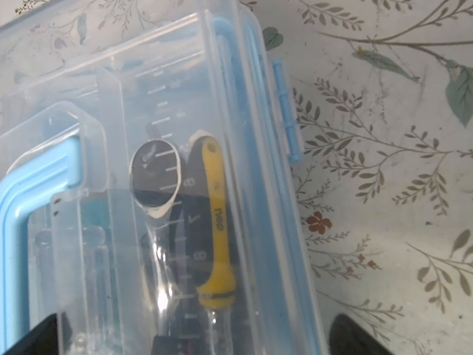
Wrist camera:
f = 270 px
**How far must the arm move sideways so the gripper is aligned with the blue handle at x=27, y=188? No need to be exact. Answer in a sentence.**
The arm's lateral step to align the jaws with the blue handle at x=27, y=188 is 7 cm to the left.

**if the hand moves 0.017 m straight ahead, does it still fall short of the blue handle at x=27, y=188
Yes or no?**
Yes.

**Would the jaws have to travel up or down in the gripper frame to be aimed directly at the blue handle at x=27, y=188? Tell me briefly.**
It's up.

